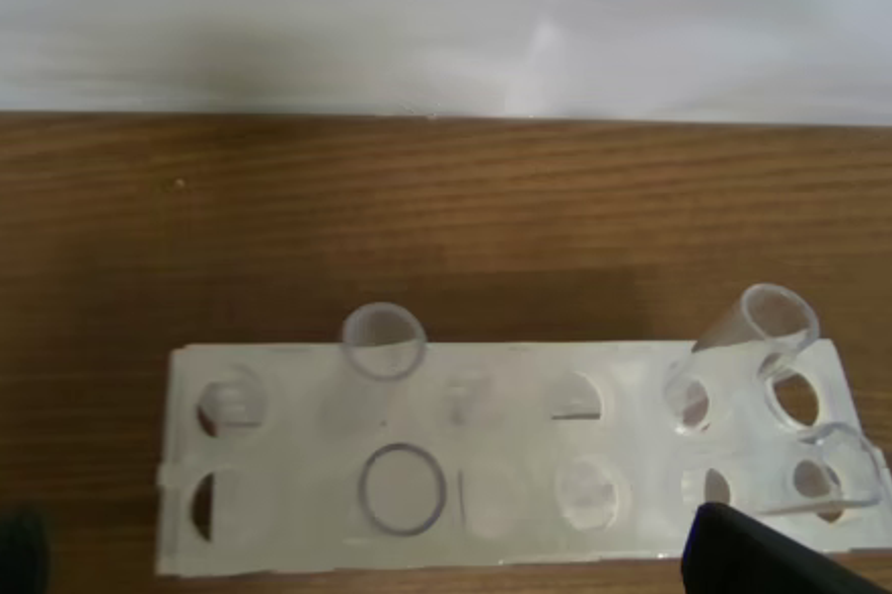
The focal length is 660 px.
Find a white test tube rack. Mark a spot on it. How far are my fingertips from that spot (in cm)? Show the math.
Where the fingertips would meet: at (362, 542), depth ≈ 9.6 cm
White test tube rack: at (515, 511), depth ≈ 15.7 cm
Ahead = object depth − fingertip depth = 15.7 − 9.6 = 6.1 cm
Right of the fingertips ≈ 3.7 cm
Down from the fingertips ≈ 1.5 cm
Straight-line distance = √(ahead² + right² + down²) = √(6.1² + 3.7² + 1.5²) = 7.3 cm
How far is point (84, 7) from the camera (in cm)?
24.5
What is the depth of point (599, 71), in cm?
28.5
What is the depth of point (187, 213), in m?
0.280
